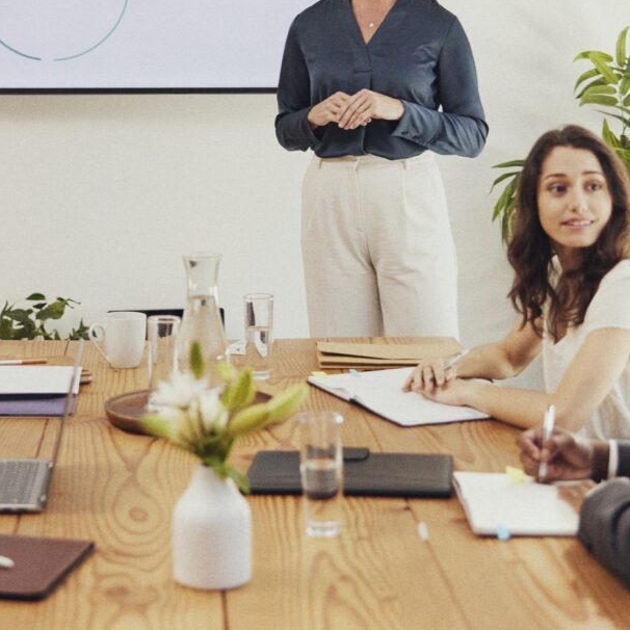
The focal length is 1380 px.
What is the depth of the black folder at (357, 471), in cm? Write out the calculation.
Endpoints: (246, 471), (453, 475)
Physical size ≈ 30.1 cm
Apparent size = √((453 − 246)² + (475 − 471)²) = 207 px
Depth = focal length × physical size ÷ apparent size = 1380 × 30.1 ÷ 207 = 200.7 cm
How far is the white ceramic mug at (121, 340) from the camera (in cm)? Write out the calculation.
Endpoints: (118, 311), (118, 369)
Physical size ≈ 11.8 cm
Apparent size = 369 − 311 = 58 px
Depth = focal length × physical size ÷ apparent size = 1380 × 11.8 ÷ 58 = 280.8 cm
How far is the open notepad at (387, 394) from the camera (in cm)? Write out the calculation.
Endpoints: (308, 378), (487, 418)
Physical size ≈ 33.1 cm
Apparent size = √((487 − 308)² + (418 − 378)²) = 183 px
Depth = focal length × physical size ÷ apparent size = 1380 × 33.1 ÷ 183 = 249.6 cm
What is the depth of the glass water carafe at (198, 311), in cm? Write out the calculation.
Endpoints: (204, 253), (204, 360)
Physical size ≈ 18.3 cm
Apparent size = 360 − 253 = 107 px
Depth = focal length × physical size ÷ apparent size = 1380 × 18.3 ÷ 107 = 236.0 cm
